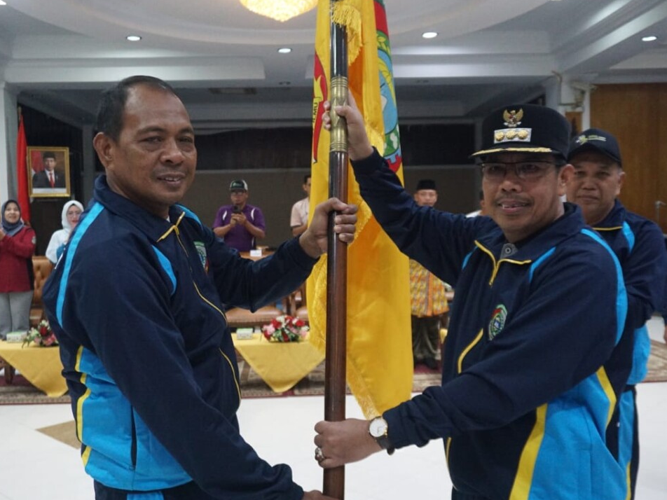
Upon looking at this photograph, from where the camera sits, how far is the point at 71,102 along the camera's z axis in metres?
10.4

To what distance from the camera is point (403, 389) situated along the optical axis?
76.4 inches

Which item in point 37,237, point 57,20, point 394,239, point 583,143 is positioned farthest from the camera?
point 37,237

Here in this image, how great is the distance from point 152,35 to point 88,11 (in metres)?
1.01

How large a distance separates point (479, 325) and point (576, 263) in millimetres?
260

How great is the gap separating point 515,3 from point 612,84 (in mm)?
3974

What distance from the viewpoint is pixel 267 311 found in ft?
19.3

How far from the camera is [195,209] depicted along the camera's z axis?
13.0 metres

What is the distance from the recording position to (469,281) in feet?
4.73

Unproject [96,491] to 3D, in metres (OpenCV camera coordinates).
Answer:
(-0.54, 0.55, 1.31)

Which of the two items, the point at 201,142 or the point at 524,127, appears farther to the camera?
the point at 201,142

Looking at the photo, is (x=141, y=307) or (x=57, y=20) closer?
(x=141, y=307)

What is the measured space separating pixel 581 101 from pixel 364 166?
26.0 ft

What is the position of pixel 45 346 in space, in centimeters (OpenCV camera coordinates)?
(-234, 78, 464)

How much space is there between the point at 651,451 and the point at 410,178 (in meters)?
10.0

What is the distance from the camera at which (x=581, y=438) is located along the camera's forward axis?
120 cm

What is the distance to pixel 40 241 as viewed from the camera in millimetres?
10653

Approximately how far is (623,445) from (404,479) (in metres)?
1.79

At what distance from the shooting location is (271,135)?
12.6m

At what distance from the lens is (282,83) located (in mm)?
9486

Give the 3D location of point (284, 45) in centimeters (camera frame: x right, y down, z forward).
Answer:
(-61, -252, 716)

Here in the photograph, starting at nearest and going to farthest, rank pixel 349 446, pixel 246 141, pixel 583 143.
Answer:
pixel 349 446 → pixel 583 143 → pixel 246 141

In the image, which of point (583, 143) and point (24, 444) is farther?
point (24, 444)
